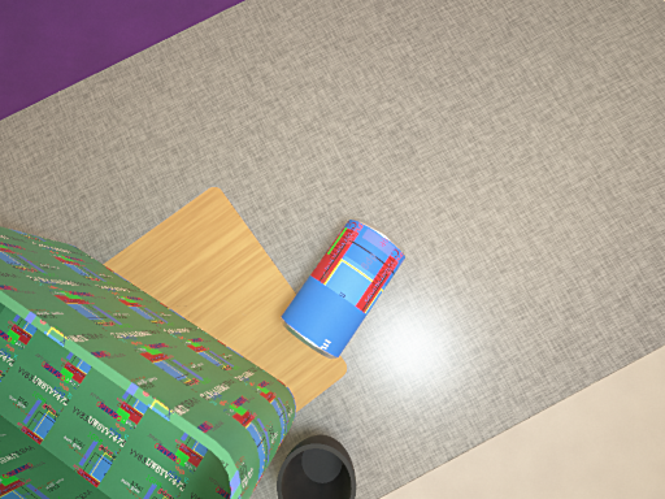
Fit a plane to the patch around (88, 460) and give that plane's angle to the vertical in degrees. 90 deg
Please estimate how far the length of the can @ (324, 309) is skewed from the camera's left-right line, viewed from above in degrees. 55 deg
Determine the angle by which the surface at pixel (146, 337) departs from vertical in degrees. 0 deg
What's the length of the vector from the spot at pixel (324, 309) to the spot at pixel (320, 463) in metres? 0.16 m
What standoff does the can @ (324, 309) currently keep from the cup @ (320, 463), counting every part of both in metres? 0.07 m
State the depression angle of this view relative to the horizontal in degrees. 80 deg
